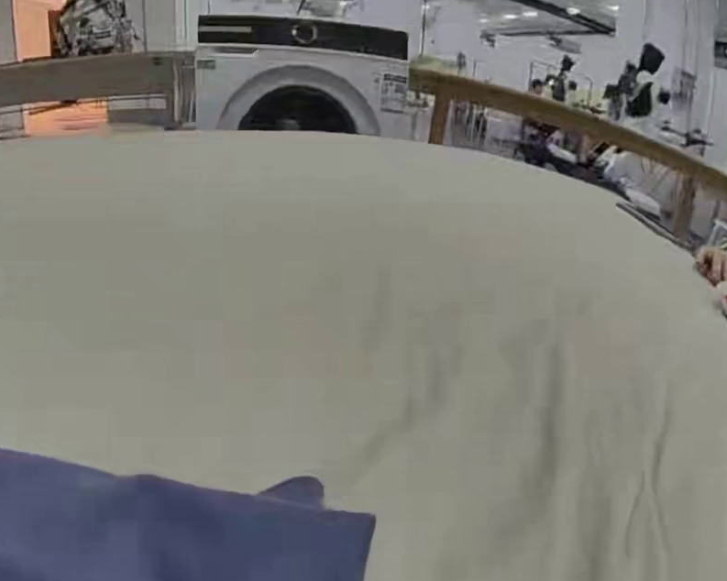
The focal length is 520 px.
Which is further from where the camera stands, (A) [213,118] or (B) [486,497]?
(A) [213,118]

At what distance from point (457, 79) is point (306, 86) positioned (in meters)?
0.43

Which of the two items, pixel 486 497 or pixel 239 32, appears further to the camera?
pixel 239 32

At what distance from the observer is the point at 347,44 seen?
55.66 inches

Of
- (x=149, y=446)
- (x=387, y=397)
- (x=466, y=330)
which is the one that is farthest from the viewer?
(x=466, y=330)

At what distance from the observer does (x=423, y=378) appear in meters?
0.24

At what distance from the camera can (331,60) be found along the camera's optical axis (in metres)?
1.42

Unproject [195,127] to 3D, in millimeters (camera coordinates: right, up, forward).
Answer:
(-442, 485, 1435)

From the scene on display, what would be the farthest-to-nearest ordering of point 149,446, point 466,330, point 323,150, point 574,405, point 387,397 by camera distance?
point 323,150 → point 466,330 → point 574,405 → point 387,397 → point 149,446

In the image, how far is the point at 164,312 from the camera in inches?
9.75

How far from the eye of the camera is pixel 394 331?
27.2cm

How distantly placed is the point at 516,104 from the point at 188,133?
1071 millimetres

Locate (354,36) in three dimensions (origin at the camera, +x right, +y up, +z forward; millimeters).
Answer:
(27, 711, 1409)

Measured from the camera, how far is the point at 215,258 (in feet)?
1.05

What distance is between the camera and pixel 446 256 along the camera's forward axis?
15.97 inches

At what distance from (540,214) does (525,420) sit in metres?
0.48

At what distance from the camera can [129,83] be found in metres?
1.46

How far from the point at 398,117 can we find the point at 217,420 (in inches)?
57.35

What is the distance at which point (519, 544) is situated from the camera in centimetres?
15.9

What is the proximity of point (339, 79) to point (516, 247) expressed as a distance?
1.13m

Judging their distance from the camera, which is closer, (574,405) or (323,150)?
(574,405)

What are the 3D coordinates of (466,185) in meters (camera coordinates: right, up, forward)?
(0.144, 0.144, 0.718)

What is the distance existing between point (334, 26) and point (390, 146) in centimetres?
65.7
